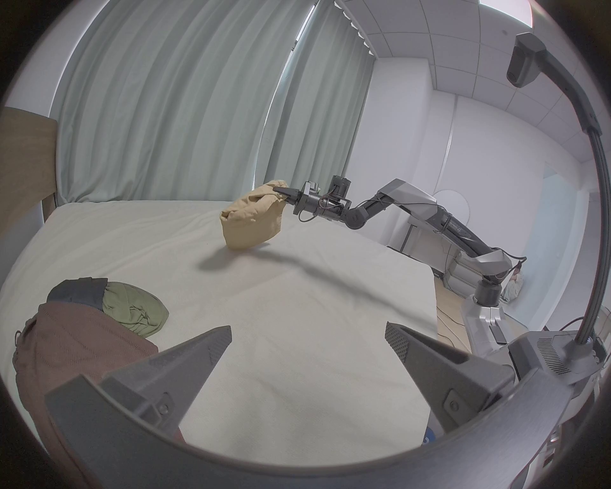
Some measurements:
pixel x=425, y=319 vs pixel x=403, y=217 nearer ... pixel x=425, y=319
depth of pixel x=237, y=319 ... 30.1 cm
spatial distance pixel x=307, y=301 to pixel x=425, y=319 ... 41.0 cm
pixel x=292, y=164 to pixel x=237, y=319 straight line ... 155.5 cm
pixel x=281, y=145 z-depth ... 131.8 cm
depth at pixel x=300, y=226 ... 104.1 cm
